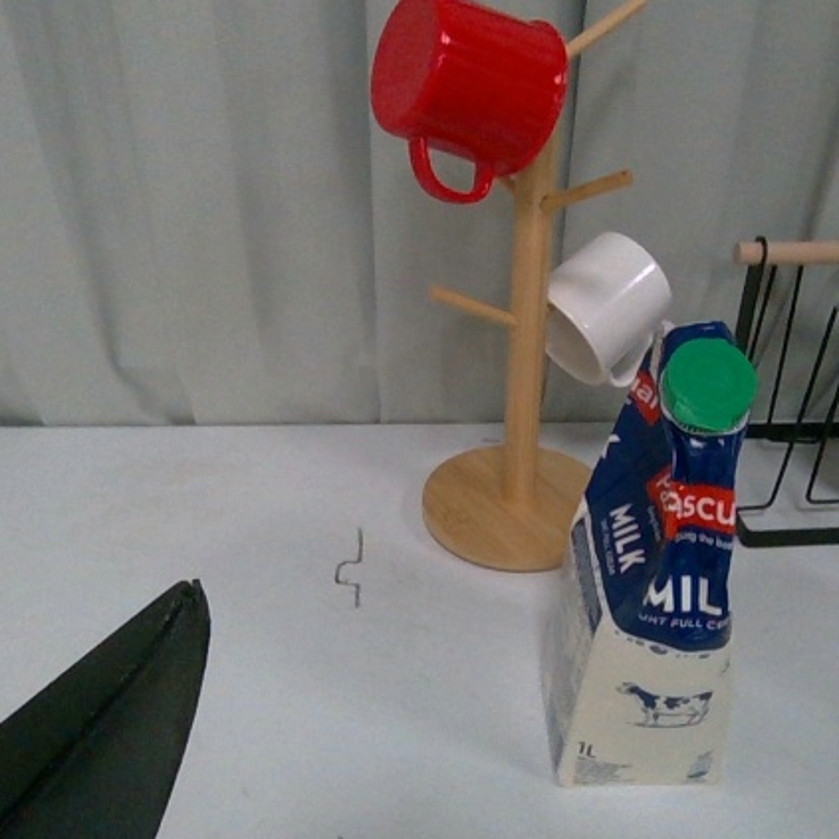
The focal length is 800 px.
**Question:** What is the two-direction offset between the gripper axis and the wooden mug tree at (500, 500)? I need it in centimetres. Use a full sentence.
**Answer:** To line the gripper up with the wooden mug tree at (500, 500) in its own frame, it should move 2.8 cm to the right and 23.2 cm down.

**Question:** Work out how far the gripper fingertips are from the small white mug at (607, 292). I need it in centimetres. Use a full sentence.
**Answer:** The small white mug at (607, 292) is located 36.7 cm from the end effector's fingertips.

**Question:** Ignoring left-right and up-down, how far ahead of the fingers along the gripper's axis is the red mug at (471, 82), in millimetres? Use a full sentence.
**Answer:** For the fingertips to be even with the red mug at (471, 82), the arm must advance 286 mm.

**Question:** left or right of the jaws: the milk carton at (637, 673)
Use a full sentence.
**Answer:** The lateral correction needed for the milk carton at (637, 673) is to the right.

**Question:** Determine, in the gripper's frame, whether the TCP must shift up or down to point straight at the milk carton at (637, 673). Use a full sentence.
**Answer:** In gripper coordinates, pointing straight at the milk carton at (637, 673) requires the gripper to move down.

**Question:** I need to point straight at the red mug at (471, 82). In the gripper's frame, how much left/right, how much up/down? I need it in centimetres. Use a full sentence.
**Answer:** The sideways and vertical offset from the gripper's axis to the red mug at (471, 82) is 0.3 cm to the right and 2.7 cm up.

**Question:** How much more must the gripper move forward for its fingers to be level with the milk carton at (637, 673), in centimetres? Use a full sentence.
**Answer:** In the gripper's forward direction, the gap from the tips to the milk carton at (637, 673) measures 13.1 cm.

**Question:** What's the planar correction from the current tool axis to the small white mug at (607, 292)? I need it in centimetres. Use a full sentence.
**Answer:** The sideways and vertical offset from the gripper's axis to the small white mug at (607, 292) is 8.3 cm to the right and 9.0 cm down.

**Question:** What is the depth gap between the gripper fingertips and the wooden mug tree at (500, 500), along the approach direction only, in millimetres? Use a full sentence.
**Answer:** The remaining forward travel before the fingers are even with the wooden mug tree at (500, 500) is 344 mm.

